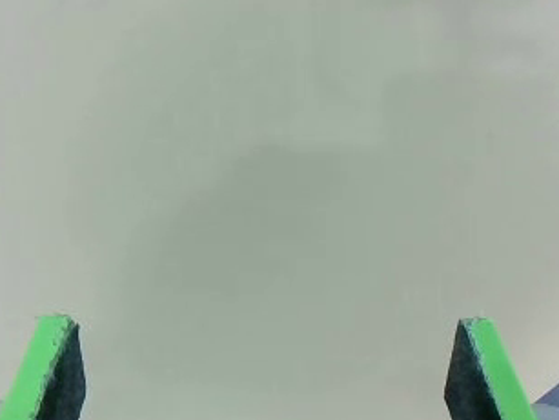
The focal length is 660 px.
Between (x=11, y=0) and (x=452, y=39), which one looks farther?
(x=452, y=39)

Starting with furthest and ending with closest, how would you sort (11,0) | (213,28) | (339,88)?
1. (339,88)
2. (213,28)
3. (11,0)

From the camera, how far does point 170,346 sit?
0.329 m

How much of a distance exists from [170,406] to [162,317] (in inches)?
2.15

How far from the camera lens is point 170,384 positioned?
33.6 cm

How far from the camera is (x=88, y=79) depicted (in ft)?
0.919

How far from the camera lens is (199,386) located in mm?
341

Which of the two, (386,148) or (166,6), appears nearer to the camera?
(166,6)

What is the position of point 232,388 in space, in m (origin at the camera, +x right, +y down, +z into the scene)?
(-0.025, 0.096, 0.346)

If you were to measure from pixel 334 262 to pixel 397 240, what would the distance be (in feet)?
0.120

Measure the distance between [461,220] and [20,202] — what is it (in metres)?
0.228

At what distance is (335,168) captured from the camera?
1.059ft

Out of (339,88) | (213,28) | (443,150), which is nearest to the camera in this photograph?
(213,28)

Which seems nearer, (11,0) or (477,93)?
(11,0)

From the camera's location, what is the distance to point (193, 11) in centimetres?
28.3

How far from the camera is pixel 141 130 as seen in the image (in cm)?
29.3

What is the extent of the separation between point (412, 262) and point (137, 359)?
0.154 metres

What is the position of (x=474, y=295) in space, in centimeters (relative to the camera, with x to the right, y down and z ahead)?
(11.3, 5.0, 36.8)

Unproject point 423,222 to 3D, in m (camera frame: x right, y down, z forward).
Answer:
(0.077, 0.007, 0.345)

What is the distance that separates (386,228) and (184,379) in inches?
5.21

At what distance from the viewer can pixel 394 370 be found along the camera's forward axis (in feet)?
1.212

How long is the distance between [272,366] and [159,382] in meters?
0.061

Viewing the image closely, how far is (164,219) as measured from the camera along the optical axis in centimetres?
30.9
